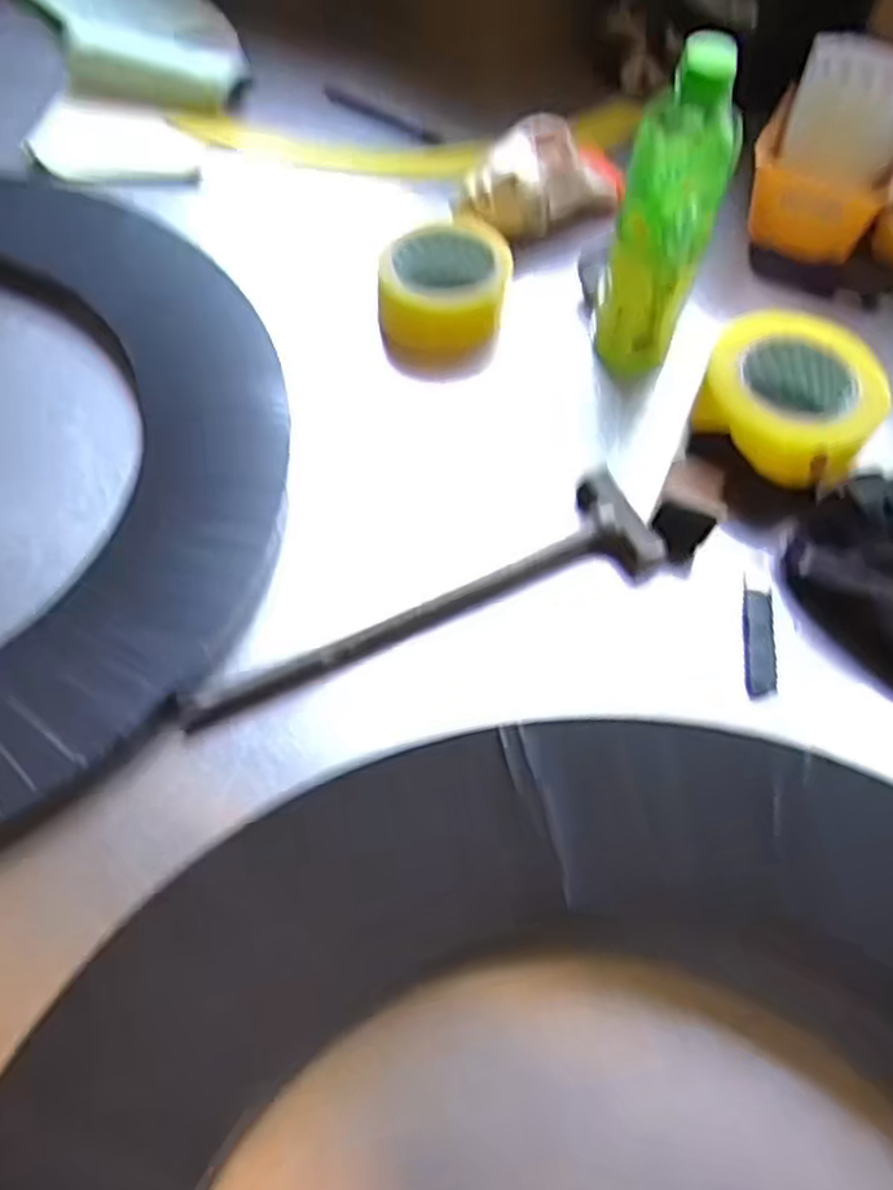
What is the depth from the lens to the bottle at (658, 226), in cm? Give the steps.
Edge pixels: (727, 34), (614, 378)
Physical span across the view ≈ 23.9 cm
Apparent span = √((727 - 614)² + (378 - 34)²) = 362 px
Focal length ≈ 920 px
Distance = focal length × physical span / apparent span = 920 × 23.9 / 362 = 60.7 cm
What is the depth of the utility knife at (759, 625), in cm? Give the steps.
Edge pixels: (755, 567), (762, 699)
Physical span across the view ≈ 8.0 cm
Apparent span = √((762 - 755)² + (699 - 567)²) = 132 px
Distance = focal length × physical span / apparent span = 920 × 8.0 / 132 = 55.8 cm
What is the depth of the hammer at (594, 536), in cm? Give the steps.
Edge pixels: (190, 733), (620, 490)
Physical span across the view ≈ 29.7 cm
Apparent span = √((620 - 190)² + (733 - 490)²) = 494 px
Distance = focal length × physical span / apparent span = 920 × 29.7 / 494 = 55.3 cm
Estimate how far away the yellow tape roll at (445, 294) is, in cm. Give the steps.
Edge pixels: (445, 220), (445, 370)
Physical span across the view ≈ 11.4 cm
Apparent span = 370 - 220 = 150 px
Distance = focal length × physical span / apparent span = 920 × 11.4 / 150 = 69.9 cm
